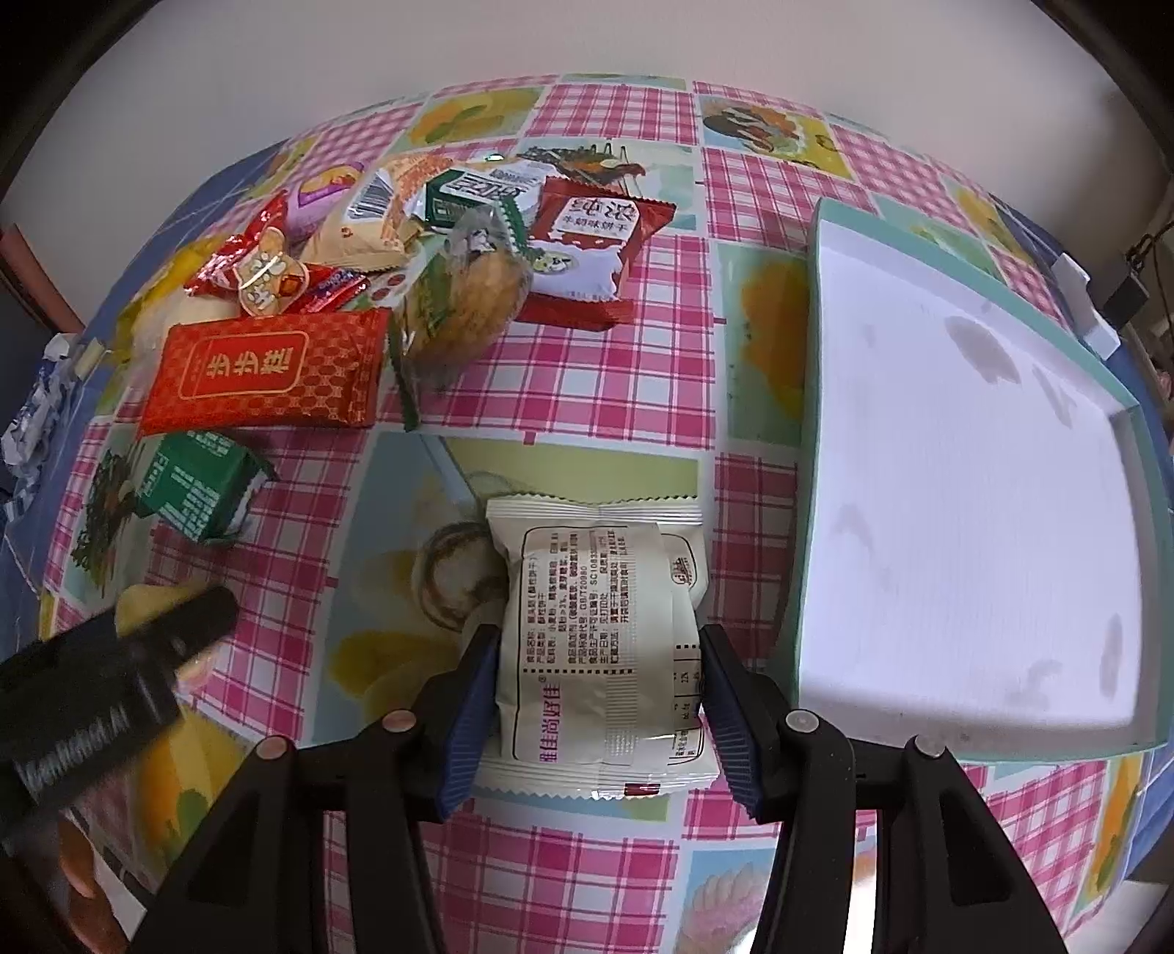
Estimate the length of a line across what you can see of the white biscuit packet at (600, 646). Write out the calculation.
Actual size: about 4.8 cm
Endpoints: (501, 645), (698, 648)
Size in the image = sqrt((698 - 501)^2 + (648 - 645)^2) = 197 px
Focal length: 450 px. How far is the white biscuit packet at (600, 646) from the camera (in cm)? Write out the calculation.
Depth = focal length * actual size / size in the image = 450 * 4.8 / 197 = 11.0 cm
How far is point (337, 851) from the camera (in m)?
0.10
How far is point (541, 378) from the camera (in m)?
0.15
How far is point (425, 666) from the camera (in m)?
0.12
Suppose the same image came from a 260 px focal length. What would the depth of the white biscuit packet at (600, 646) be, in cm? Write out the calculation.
Depth = focal length * actual size / size in the image = 260 * 4.8 / 197 = 6.3 cm
